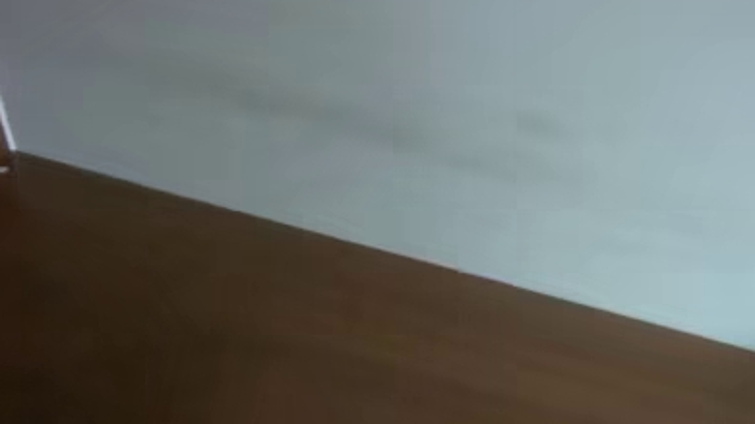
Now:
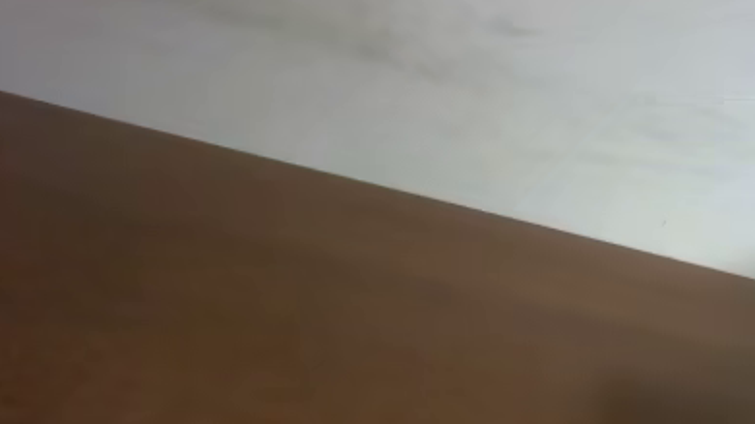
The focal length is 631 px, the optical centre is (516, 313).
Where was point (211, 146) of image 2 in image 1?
[255, 218]
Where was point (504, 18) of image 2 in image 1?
[529, 114]
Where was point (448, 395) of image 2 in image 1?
out of view
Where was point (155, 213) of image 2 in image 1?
[203, 318]
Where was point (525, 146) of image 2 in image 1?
[550, 228]
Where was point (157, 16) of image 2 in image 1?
[199, 104]
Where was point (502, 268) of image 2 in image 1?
[521, 362]
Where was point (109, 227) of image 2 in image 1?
[163, 340]
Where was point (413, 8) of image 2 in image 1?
[439, 103]
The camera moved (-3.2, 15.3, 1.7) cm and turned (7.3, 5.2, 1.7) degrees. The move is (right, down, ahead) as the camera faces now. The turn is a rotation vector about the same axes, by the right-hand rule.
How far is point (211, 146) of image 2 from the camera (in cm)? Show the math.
Same point in image 1: (255, 218)
Lens distortion: small
With the camera's turn undone = (255, 218) rotated by (-7.3, -5.2, -1.7) degrees = (187, 306)
Shift in y = 306 − 146 = 160 px
Pixels from centre = 306 − 313 = -7 px
Depth = (focal length × move down − pixels from centre × move ahead) / shift = (631 × 15.3 − (-7) × 1.7) / 160 = (9654.3 − (-11.9)) / 160 = 9666.2 / 160 = 60.4 cm
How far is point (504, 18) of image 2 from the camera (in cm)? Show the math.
Same point in image 1: (529, 114)
Lens distortion: small
With the camera's turn undone = (529, 114) rotated by (-7.3, -5.2, -1.7) degrees = (467, 200)
Shift in y = 200 − 18 = 182 px
Pixels from centre = 200 − 313 = -113 px
Depth = (focal length × move down − pixels from centre × move ahead) / shift = (631 × 15.3 − (-113) × 1.7) / 182 = (9654.3 − (-192.1)) / 182 = 9846.4 / 182 = 54.1 cm
